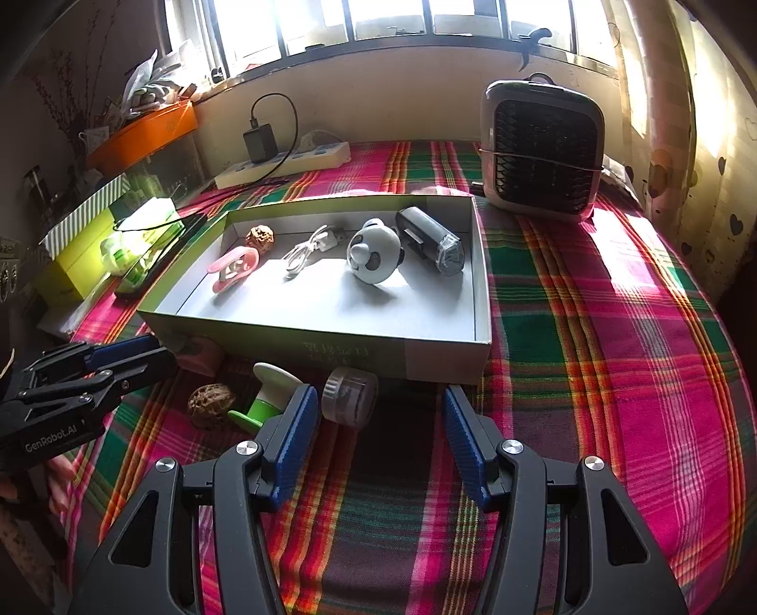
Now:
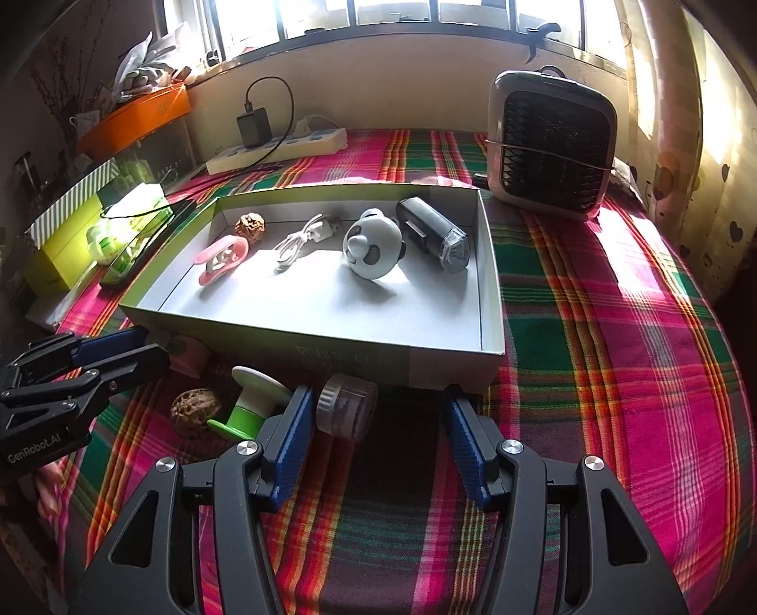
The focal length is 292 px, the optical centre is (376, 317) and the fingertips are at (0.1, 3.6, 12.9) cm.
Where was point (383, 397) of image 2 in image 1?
[383, 389]
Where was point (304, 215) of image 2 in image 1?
[310, 226]
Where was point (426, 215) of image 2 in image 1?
[422, 223]
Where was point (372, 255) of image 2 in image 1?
[373, 261]
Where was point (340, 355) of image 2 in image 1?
[343, 349]
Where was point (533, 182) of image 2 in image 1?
[526, 187]
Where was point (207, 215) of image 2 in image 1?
[218, 228]
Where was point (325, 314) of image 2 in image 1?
[330, 315]
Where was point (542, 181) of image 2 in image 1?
[534, 186]
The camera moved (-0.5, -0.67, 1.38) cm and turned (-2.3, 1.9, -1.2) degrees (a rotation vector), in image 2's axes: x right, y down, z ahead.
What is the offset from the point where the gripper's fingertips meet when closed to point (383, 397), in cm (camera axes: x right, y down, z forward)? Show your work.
Same point in image 1: (383, 389)
Lens distortion: small
Without the rotation = (383, 389) rotated by (2.3, -1.9, 1.2) degrees = (372, 377)
Parallax in y = 377 - 397 = -20 px
Pixels from centre = 377 - 317 = 60 px
Depth = (focal length × move down - pixels from centre × move ahead) / parallax = (292 × (-0.67) - 60 × 1.38) / (-20) = (-195.64 - 82.8) / (-20) = -278.44 / (-20) = 13.9 cm
Right of the camera = (x - centre x) × depth / focal length = (383 - 376) × 13.9 / 292 = 0.3 cm
Down from the camera = (y - centre y) × depth / focal length = (397 - 317) × 13.9 / 292 = 3.8 cm
From the fingertips = (right, down, depth) - fingertips = (0.3, 3.8, 13.9) - (0.1, 3.6, 12.9) = (0.2, 0.2, 1.0) cm
Between the fingers? maybe
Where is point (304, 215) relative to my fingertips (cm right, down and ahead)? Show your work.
Same point in image 1: (310, 226)
Lens distortion: small
Without the rotation = (310, 226) rotated by (2.3, -1.9, 1.2) degrees = (301, 211)
Parallax in y = 211 - 215 = -4 px, too small to triangulate
Estimated depth ≈ 23.8 cm
Right of the camera ≈ -6.3 cm
Down from the camera ≈ -8.9 cm
From the fingertips = (right, down, depth) - fingertips = (-6.3, -8.9, 23.8) - (0.1, 3.6, 12.9) = (-6.4, -12.5, 10.9) cm
Between the fingers? no
